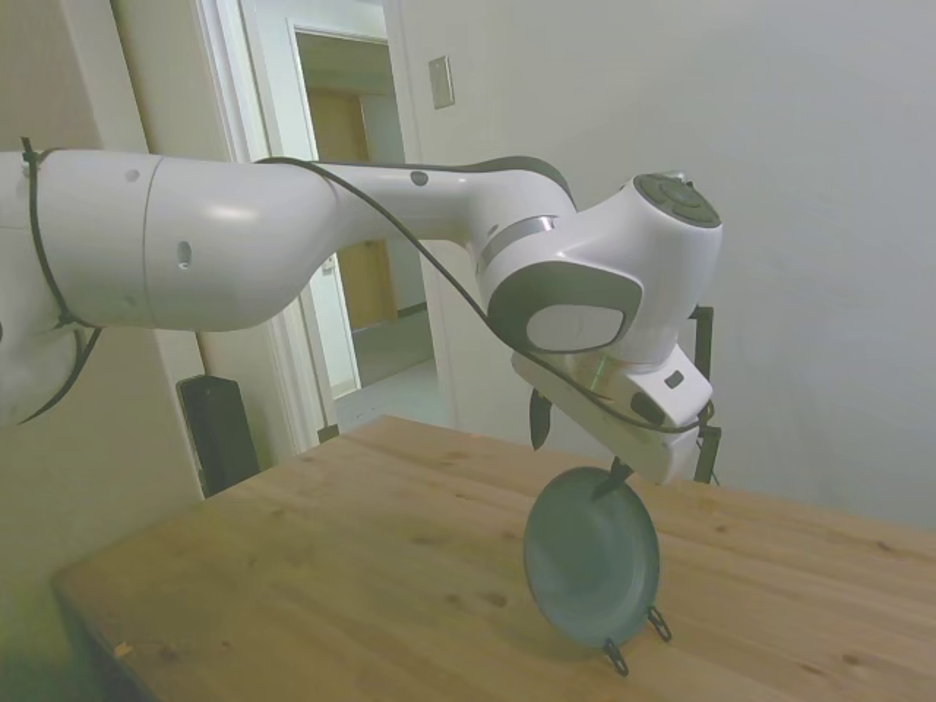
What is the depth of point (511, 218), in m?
0.424
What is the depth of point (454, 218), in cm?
47.6
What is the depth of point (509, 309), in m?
0.398
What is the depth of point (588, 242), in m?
0.392
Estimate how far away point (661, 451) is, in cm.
49.7
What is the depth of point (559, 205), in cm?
43.4
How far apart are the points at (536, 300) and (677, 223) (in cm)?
10.7
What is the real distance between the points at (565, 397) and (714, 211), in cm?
23.2
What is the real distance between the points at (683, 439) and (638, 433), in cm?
4.4
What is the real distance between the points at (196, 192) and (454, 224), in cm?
21.1
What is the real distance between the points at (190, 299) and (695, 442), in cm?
41.2
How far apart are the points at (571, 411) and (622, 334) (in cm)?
16.5
